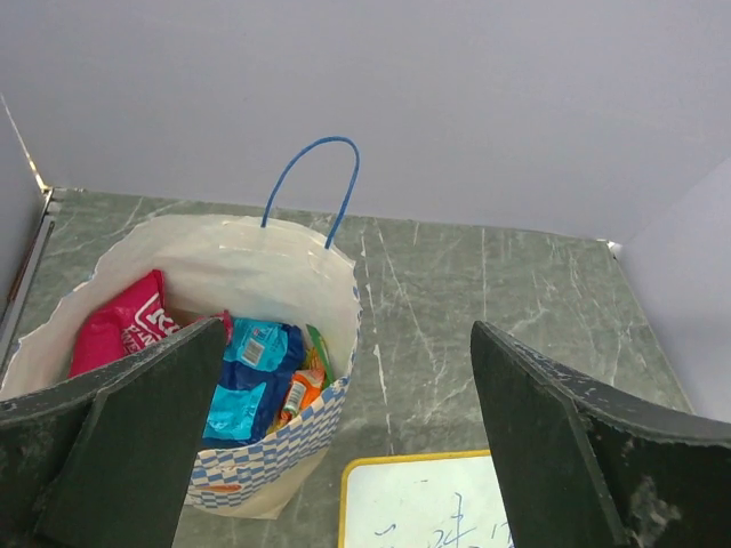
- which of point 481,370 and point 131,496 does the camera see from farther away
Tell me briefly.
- Point 481,370 is farther.
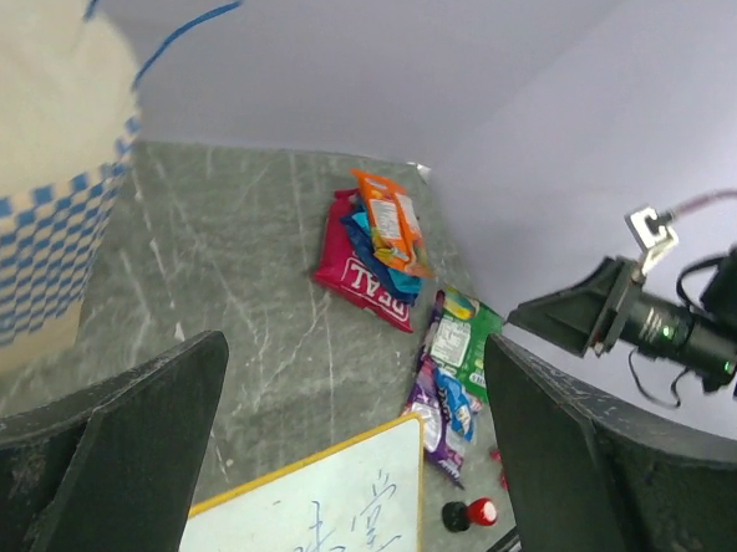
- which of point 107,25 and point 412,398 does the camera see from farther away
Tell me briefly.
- Point 412,398 is farther.
